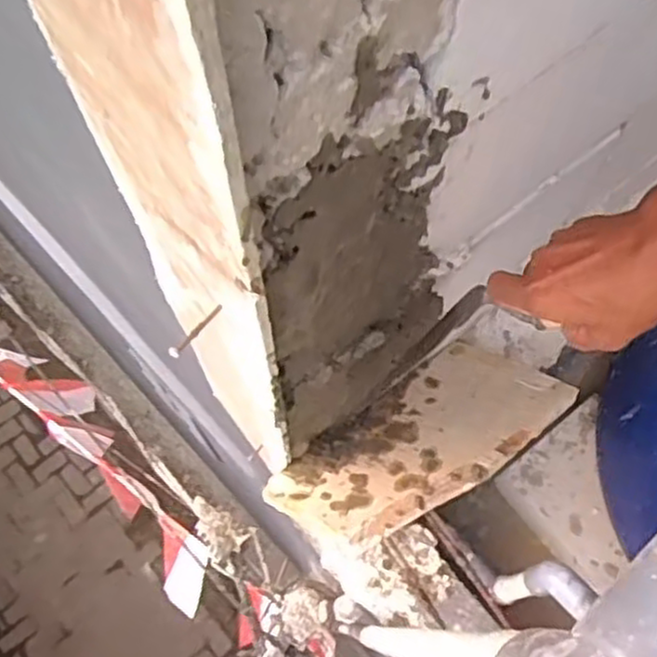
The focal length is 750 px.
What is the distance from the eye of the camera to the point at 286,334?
475mm

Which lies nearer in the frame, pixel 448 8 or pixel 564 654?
pixel 564 654

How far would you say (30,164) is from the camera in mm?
1879

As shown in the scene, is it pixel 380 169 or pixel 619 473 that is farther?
pixel 619 473

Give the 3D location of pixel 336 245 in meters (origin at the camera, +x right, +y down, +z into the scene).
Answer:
(0.005, -0.045, 0.406)

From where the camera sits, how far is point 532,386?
2.756ft

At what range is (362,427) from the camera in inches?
31.65

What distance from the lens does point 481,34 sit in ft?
1.068

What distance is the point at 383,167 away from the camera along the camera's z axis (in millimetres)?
367

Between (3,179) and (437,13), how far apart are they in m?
1.848

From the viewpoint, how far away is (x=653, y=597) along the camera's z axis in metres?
0.170

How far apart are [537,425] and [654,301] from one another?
0.378 meters

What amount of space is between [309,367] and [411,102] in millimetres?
253

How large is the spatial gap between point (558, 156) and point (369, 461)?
343mm

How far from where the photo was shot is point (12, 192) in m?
1.922

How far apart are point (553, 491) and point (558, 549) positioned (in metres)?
0.081

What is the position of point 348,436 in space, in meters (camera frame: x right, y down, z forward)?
(0.022, 0.115, 0.795)

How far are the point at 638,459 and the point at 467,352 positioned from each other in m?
0.256

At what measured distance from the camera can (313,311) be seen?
0.468 metres

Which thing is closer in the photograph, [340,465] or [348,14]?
[348,14]

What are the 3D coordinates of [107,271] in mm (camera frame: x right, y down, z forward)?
(-579, -148, 1972)

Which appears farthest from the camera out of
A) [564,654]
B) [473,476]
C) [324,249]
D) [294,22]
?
[473,476]

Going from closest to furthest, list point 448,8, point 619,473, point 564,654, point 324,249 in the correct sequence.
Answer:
point 564,654, point 448,8, point 324,249, point 619,473
